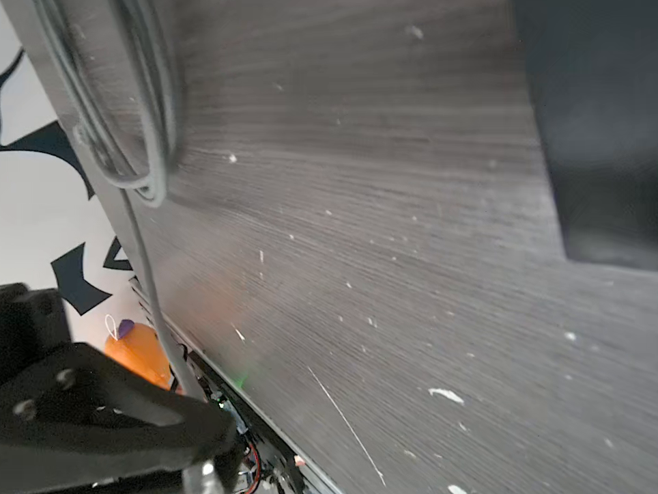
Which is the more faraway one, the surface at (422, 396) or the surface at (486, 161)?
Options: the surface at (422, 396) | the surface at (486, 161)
the surface at (422, 396)
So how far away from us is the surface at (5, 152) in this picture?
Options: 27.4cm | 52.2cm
52.2cm
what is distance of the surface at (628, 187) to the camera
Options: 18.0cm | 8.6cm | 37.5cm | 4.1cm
8.6cm
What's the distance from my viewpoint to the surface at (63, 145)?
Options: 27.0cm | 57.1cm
57.1cm
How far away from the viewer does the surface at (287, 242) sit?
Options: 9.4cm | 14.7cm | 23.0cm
23.0cm
